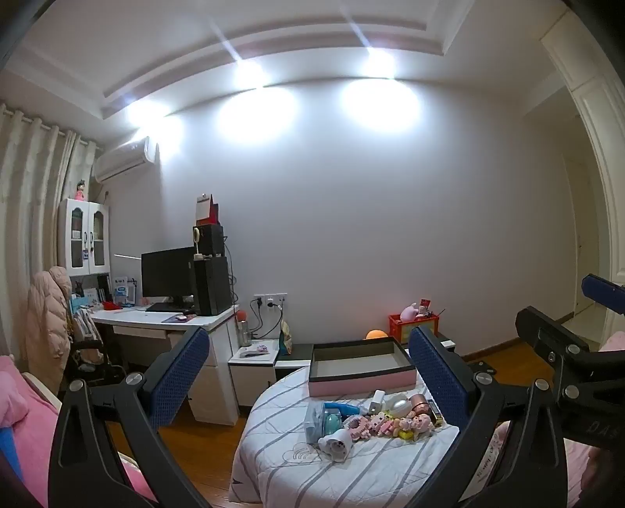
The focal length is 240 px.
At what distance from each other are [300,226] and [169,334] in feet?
3.724

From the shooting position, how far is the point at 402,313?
154.2 cm

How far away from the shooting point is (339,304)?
1.686 m

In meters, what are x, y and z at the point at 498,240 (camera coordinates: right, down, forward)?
(1.669, -0.143, 1.599)

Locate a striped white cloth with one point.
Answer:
[312,476]

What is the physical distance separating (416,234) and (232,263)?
4.549ft

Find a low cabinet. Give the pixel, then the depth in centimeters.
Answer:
(253, 363), 133.2 centimeters

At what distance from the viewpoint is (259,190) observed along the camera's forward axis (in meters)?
1.717

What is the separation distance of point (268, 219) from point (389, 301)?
1.062 metres

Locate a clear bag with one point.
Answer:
(324,420)

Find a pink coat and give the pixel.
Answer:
(47, 324)

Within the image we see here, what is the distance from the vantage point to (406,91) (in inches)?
64.21

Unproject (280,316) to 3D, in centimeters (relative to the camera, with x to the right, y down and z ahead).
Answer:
(-18.9, 42.3, 169.1)

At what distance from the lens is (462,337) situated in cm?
162.4

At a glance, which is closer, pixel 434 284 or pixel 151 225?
pixel 434 284

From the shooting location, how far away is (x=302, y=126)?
169.5 cm

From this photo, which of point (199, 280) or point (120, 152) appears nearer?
point (199, 280)

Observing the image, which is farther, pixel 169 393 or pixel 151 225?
pixel 151 225

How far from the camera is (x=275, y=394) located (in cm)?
55.5

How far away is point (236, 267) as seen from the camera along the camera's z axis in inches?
68.15

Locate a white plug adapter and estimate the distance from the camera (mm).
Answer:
(336, 444), 316 mm

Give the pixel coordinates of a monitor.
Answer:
(168,273)

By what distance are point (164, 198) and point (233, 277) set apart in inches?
37.48
